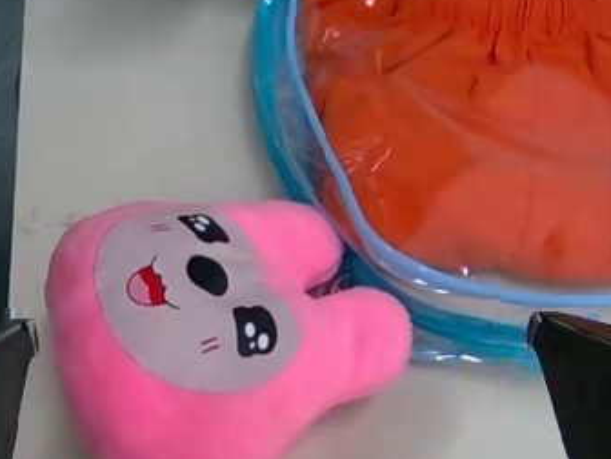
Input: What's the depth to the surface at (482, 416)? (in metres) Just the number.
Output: 0.218
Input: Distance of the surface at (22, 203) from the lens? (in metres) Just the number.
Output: 0.264
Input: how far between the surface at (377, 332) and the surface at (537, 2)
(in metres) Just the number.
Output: 0.182
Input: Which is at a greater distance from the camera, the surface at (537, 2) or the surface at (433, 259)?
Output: surface at (537, 2)
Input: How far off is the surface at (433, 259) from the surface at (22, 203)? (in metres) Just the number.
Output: 0.151
